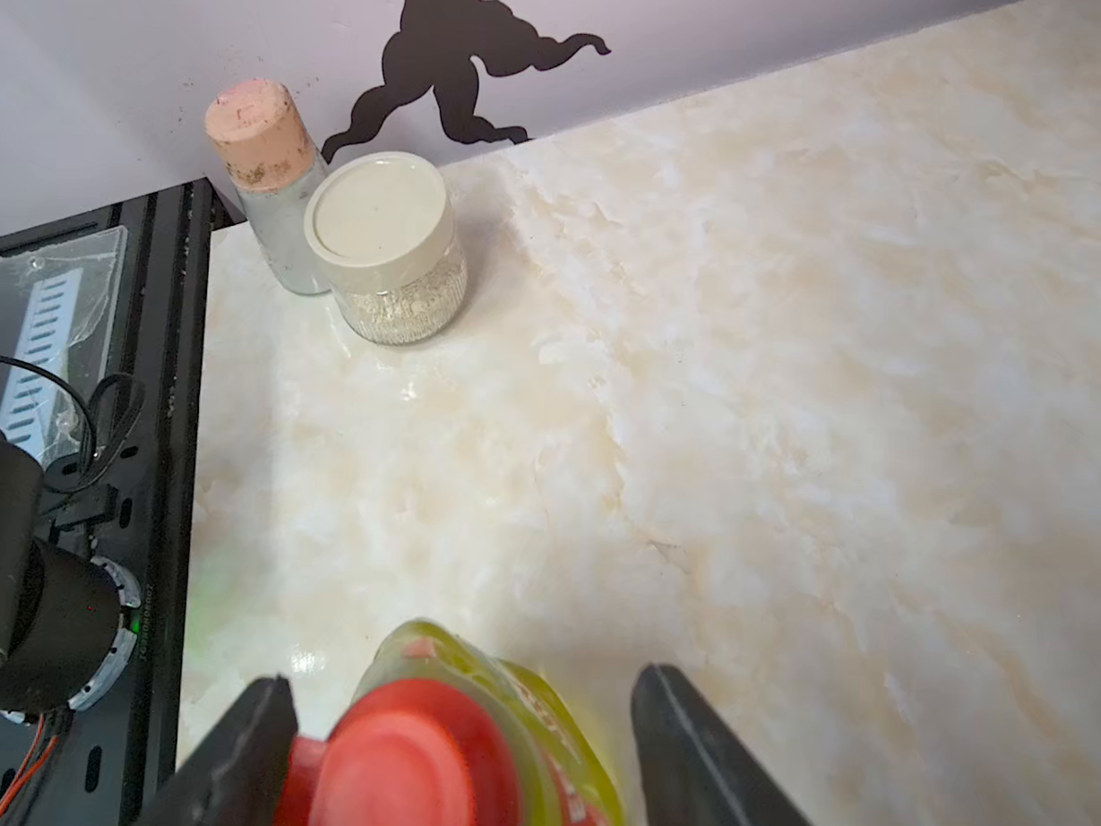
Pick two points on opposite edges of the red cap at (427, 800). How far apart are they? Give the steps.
True span ≈ 3.1 cm
Opposite edges: (281, 800), (520, 800)
Span in the image = 520 - 281 = 239 px
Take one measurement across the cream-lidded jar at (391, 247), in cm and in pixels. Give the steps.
True span ≈ 7.2 cm
Opposite edges: (321, 270), (456, 228)
Span in the image = √((456 - 321)² + (270 - 228)²) = 141 px
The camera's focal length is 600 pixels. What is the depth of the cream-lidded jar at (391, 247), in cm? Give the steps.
Depth = focal length × true span / span in the image = 600 × 7.2 / 141 = 30.6 cm
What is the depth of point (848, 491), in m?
0.28
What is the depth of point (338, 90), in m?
0.45
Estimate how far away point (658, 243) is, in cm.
36.8
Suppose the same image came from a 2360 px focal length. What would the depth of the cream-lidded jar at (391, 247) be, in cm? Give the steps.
Depth = focal length × true span / span in the image = 2360 × 7.2 / 141 = 120.5 cm
